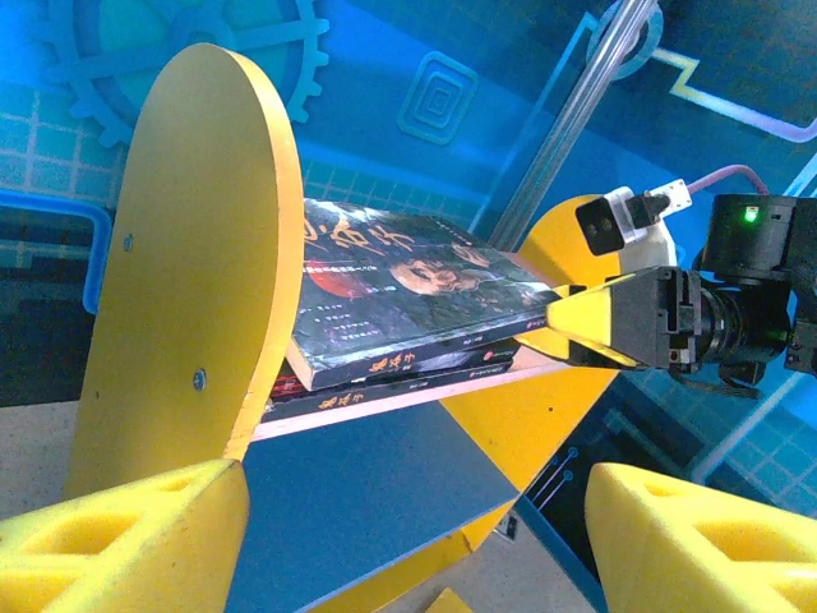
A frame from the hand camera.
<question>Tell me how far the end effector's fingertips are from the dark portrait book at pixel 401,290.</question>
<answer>approx. 20.7 cm</answer>
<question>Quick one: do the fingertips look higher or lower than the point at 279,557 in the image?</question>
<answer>higher</answer>
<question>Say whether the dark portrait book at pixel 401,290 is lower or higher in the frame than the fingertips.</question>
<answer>higher</answer>
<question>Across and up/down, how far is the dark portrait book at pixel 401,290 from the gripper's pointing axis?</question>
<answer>0.9 cm left; 5.4 cm down</answer>
